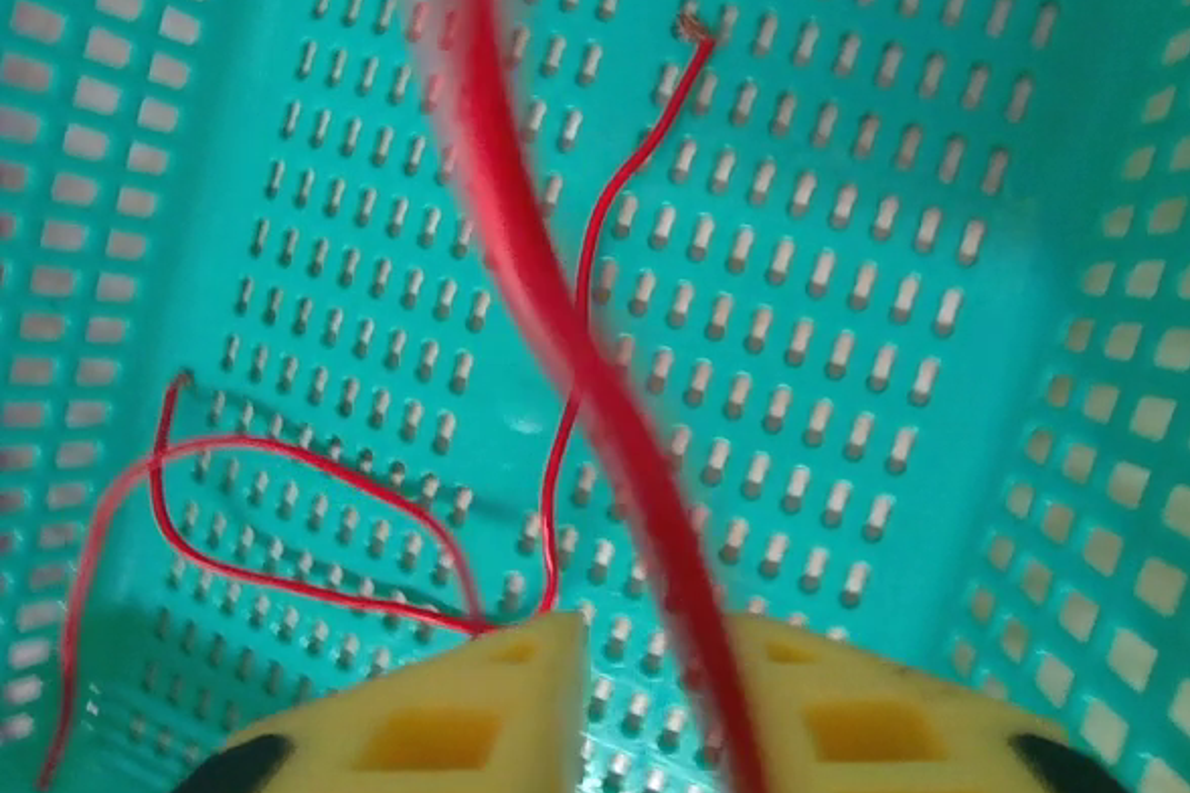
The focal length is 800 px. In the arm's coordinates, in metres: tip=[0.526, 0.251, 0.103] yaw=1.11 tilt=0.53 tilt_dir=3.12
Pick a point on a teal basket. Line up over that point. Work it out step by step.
Teal basket: at (946, 292)
Going straight down, the gripper lands at: (740, 521)
Gap right in the picture: about 0.043 m
Gap up in the picture: about 0.049 m
Picture right, in the arm's axes = (cos(yaw), sin(yaw)) = (cos(1.11), sin(1.11)) = (0.445, 0.896)
Picture up, in the arm's axes = (-sin(yaw), cos(yaw)) = (-0.896, 0.445)
Move = gap right * picture right + gap up * picture up = 0.043 * (0.445, 0.896) + 0.049 * (-0.896, 0.445) = (-0.025, 0.060) m
New position = tip + move = (0.526, 0.251) + (-0.025, 0.060) = (0.501, 0.311) m
Distance to move = sqrt((-0.025)^2 + 0.060^2) = 0.065 m
Lined up before moving (within 0.02 m)? 0.065 >= 0.02, so no
